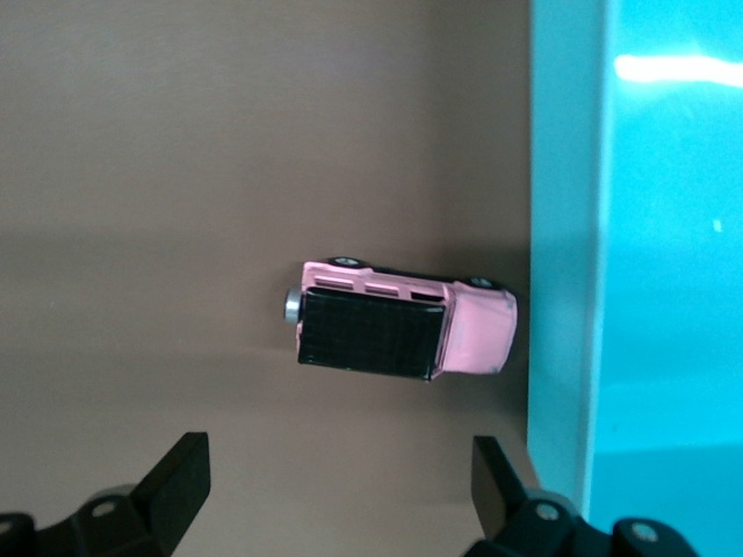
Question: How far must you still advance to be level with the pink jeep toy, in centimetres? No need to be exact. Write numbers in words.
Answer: Seven centimetres.

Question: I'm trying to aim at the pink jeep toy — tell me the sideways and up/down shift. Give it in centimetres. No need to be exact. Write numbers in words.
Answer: One centimetre to the right and three centimetres up.

